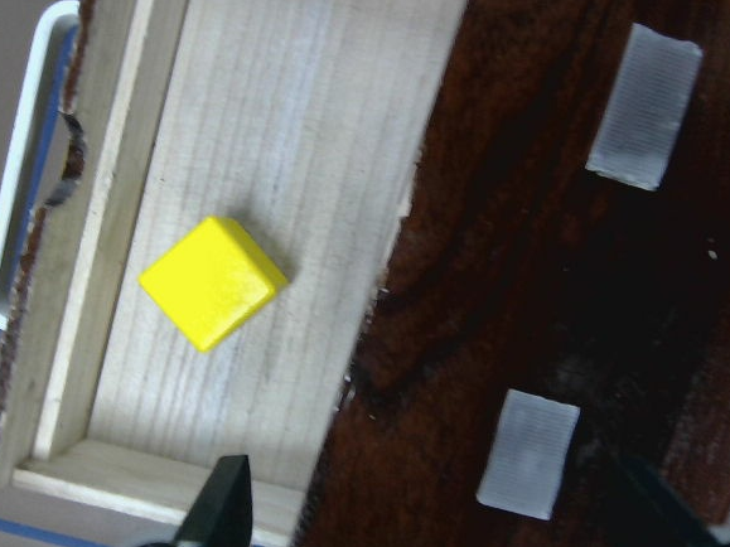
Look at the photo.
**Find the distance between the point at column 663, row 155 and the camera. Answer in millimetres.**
238mm

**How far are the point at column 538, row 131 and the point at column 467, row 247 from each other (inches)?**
2.1in

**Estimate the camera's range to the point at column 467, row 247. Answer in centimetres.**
23.8cm

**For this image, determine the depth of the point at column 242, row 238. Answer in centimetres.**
29.9cm

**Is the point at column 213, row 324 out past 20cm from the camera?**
yes

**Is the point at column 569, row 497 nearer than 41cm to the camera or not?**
yes

